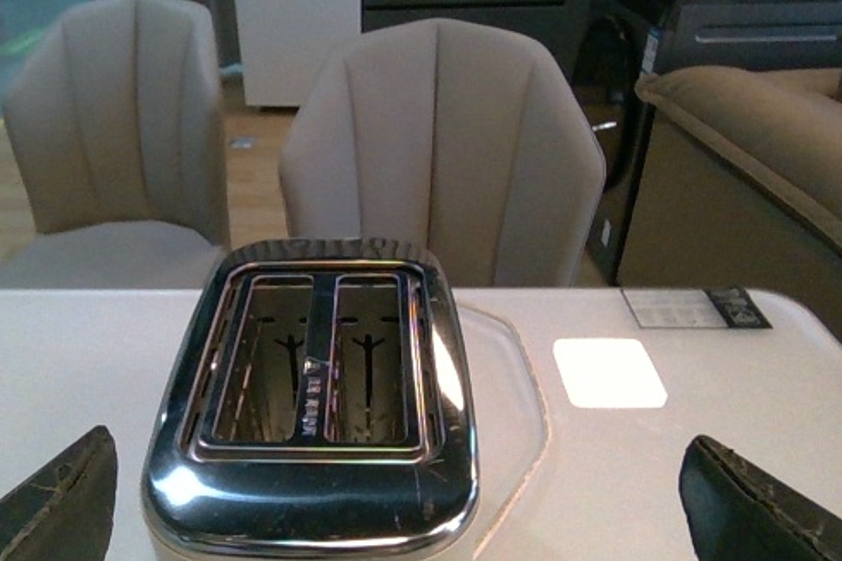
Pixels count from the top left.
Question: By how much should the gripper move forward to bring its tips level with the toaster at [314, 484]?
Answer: 13.5 cm.

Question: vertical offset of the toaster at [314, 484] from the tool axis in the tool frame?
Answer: 14.1 cm down.

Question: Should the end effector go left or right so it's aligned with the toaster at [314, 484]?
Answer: Left.

